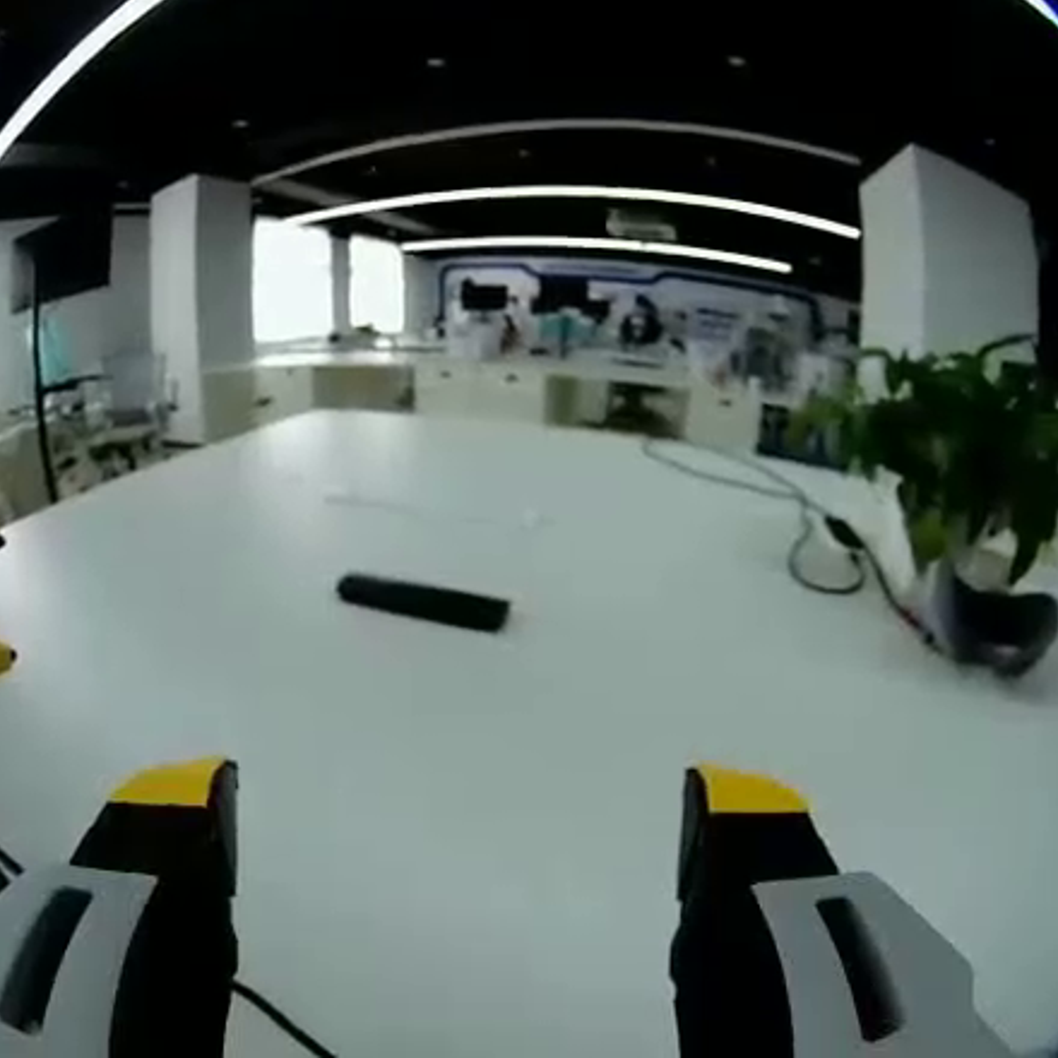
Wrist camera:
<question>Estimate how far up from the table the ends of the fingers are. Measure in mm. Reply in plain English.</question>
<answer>The drop is 131 millimetres.</answer>
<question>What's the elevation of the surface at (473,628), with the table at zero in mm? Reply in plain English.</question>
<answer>Its height is 0 millimetres.</answer>
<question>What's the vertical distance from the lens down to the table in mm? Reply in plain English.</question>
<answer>It's 230 millimetres up.</answer>
